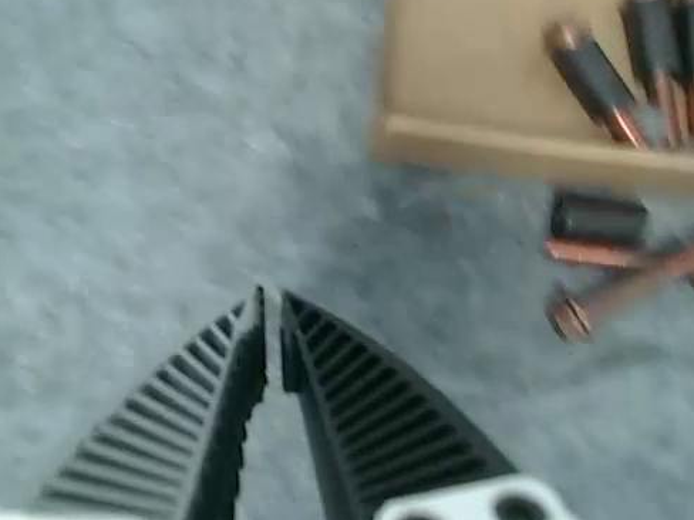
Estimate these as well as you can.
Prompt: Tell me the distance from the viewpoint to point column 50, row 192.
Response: Point column 50, row 192 sits about 25.4 centimeters away.

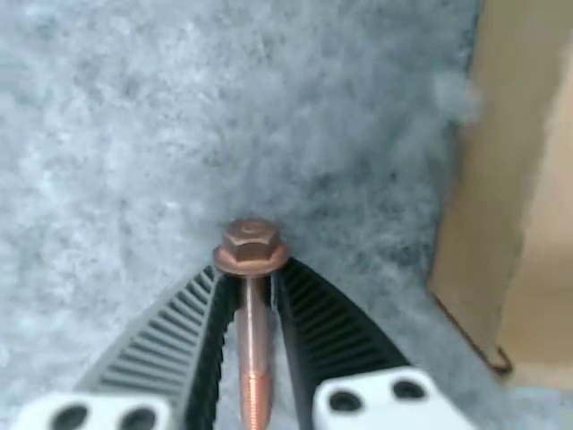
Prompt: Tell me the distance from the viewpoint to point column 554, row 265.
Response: Point column 554, row 265 sits about 12.2 centimeters away.

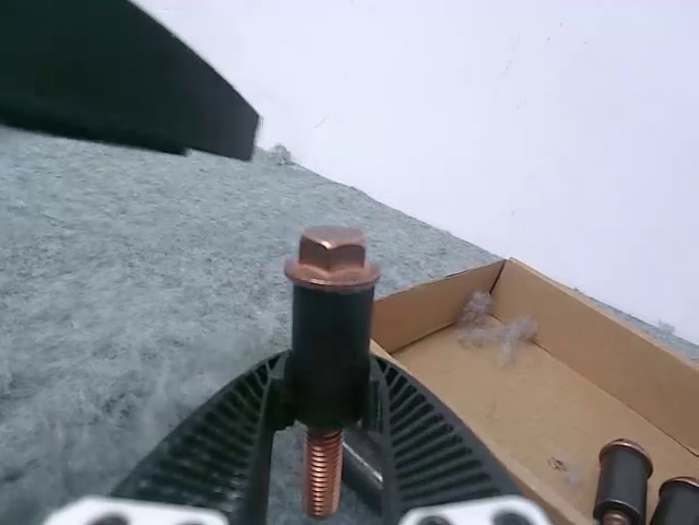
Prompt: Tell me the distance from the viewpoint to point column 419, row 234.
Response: Point column 419, row 234 sits about 44.8 centimeters away.

